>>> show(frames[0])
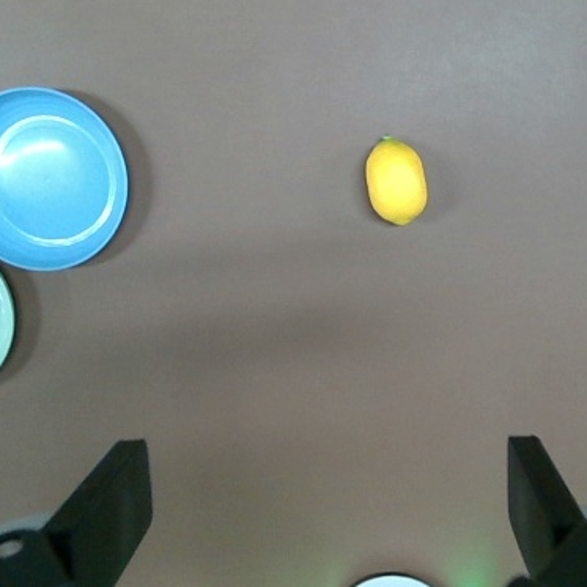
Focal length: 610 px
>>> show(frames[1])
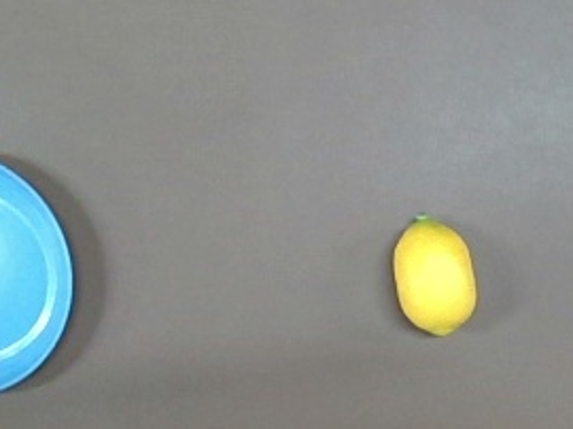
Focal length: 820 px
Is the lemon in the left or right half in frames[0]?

right

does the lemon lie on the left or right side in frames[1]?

right

